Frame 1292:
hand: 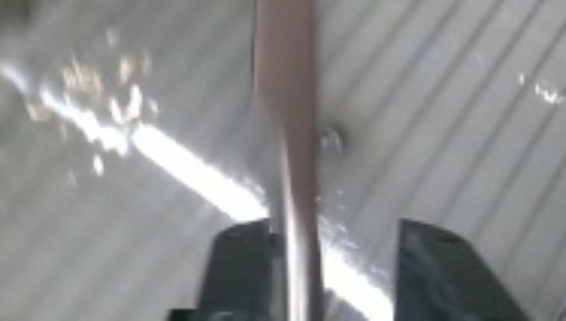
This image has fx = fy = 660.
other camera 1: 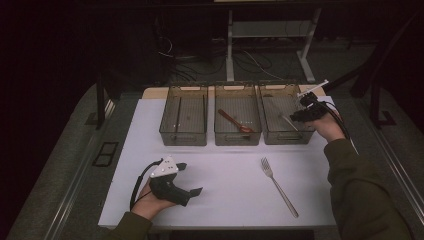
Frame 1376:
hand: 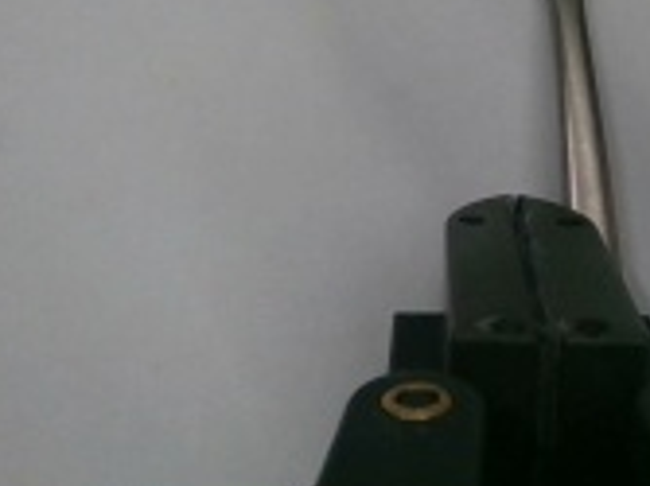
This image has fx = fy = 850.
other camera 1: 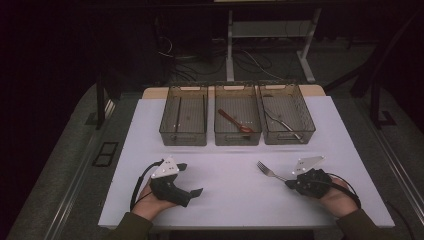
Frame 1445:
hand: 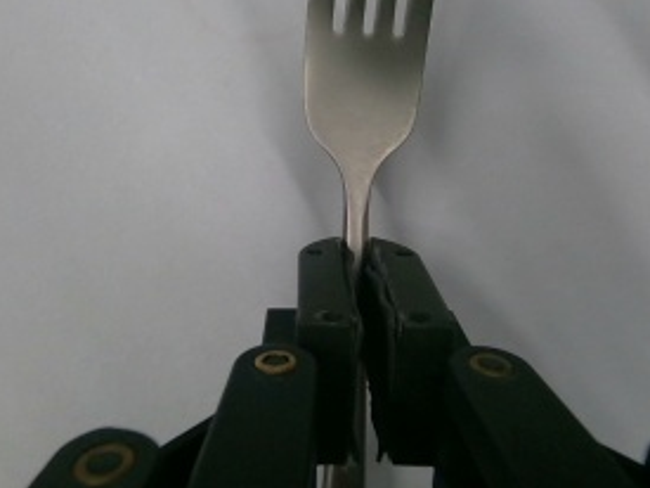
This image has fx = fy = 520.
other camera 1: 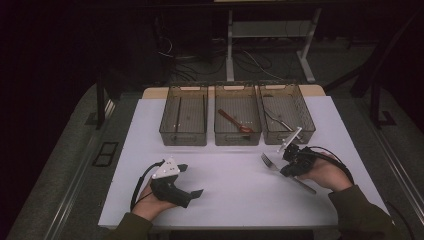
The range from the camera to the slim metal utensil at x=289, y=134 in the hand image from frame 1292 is 0.182 m.
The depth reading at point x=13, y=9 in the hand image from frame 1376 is 0.124 m.
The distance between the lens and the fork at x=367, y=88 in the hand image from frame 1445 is 0.095 m.
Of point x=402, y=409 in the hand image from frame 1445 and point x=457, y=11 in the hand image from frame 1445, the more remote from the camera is point x=457, y=11 in the hand image from frame 1445.
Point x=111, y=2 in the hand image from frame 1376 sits 0.124 m from the camera.
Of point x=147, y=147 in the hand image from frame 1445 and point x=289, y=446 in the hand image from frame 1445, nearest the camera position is point x=289, y=446 in the hand image from frame 1445.
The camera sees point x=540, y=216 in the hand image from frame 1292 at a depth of 0.178 m.
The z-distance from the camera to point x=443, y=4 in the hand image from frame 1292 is 0.205 m.
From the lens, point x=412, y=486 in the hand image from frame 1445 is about 0.102 m away.
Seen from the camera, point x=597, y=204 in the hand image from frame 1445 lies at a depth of 0.124 m.
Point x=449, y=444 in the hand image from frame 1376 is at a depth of 0.063 m.
